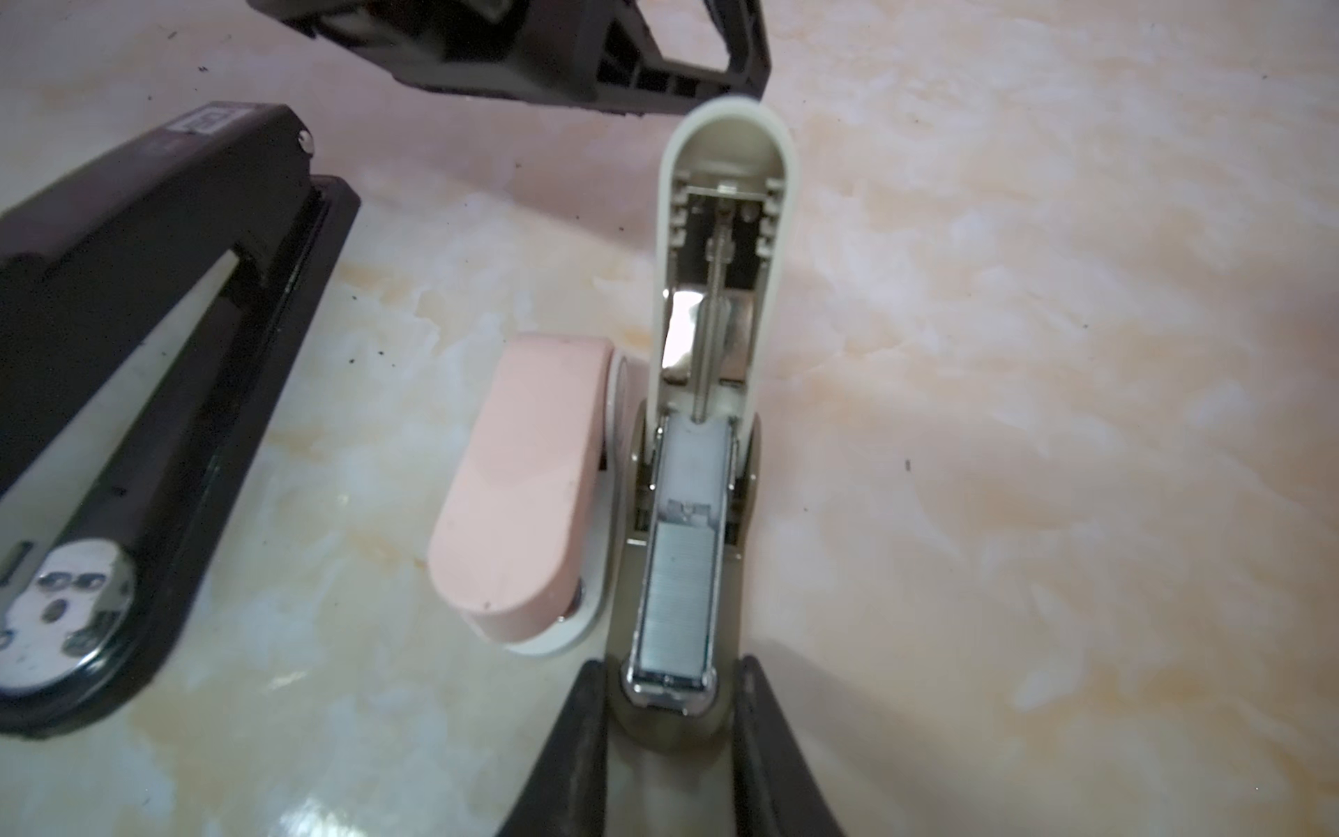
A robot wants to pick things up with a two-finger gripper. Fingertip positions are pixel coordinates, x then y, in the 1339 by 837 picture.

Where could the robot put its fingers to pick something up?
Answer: [[431, 516], [674, 485]]

